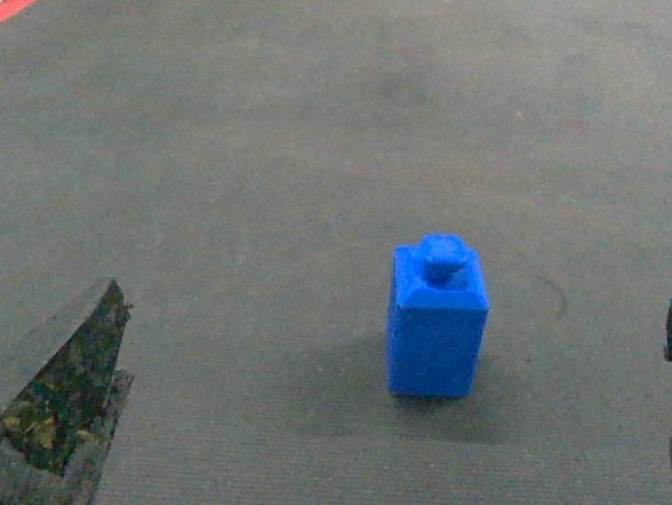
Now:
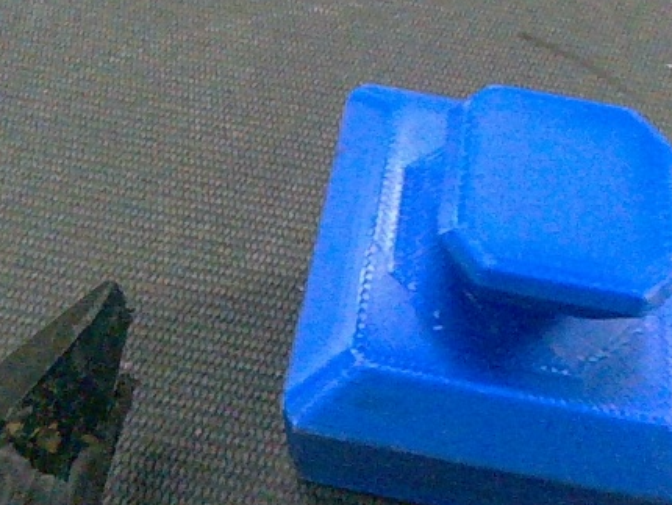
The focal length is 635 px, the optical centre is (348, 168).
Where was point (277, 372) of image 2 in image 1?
[374, 361]
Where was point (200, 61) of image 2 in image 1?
[314, 269]
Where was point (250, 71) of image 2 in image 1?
[335, 270]
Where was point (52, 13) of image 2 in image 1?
[247, 258]
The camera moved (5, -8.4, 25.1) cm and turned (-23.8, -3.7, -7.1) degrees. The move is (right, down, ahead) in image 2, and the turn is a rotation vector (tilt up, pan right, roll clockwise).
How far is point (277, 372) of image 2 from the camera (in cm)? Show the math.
Match in image 1: (374, 361)
Lens distortion: small
With the camera's turn undone = (374, 361) rotated by (23.8, 3.7, 7.1) degrees = (407, 96)
Shift in y = 96 - 372 = -276 px
Pixels from centre = 96 - 168 = -72 px
Depth = (focal length * move down - pixels from centre * move ahead) / shift = (635 * (-8.4) - (-72) * 25.1) / (-276) = (-5334 - (-1807.2)) / (-276) = -3526.8 / (-276) = 12.8 cm
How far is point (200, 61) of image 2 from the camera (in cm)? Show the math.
Match in image 1: (314, 269)
Lens distortion: small
With the camera's turn undone = (314, 269) rotated by (23.8, 3.7, 7.1) degrees = (360, -1)
Shift in x = 360 - 200 = 160 px
Pixels from centre = 360 - 348 = 12 px
Depth = (focal length * move right - pixels from centre * move ahead) / shift = (635 * 5 - 12 * 25.1) / 160 = (3175 - 301.2) / 160 = 2873.8 / 160 = 18.0 cm
